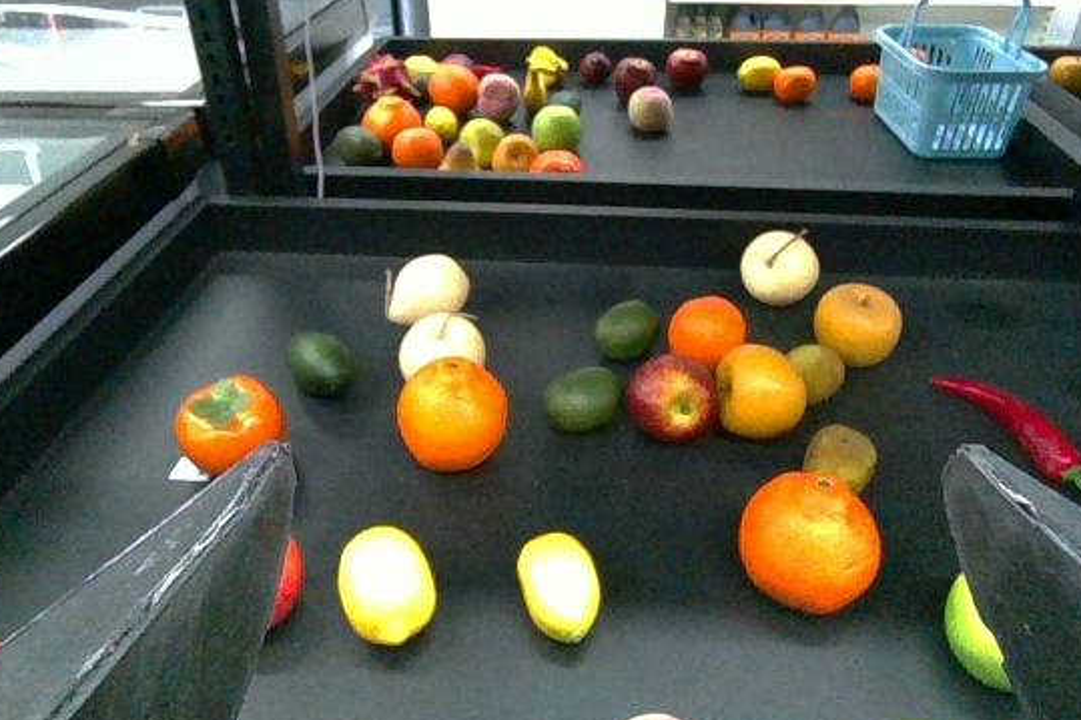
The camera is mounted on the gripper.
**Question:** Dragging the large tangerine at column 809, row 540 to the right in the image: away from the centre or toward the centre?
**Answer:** Away from the centre.

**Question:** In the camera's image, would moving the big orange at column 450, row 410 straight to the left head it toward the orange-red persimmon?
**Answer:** Yes.

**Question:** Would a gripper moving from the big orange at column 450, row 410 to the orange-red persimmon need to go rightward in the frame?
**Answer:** No.

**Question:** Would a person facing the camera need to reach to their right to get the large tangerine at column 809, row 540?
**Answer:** No.

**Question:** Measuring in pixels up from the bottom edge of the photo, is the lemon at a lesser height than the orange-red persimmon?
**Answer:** Yes.

